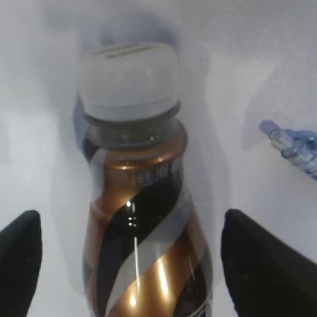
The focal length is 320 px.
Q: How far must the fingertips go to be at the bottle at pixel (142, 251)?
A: 0.9 centimetres.
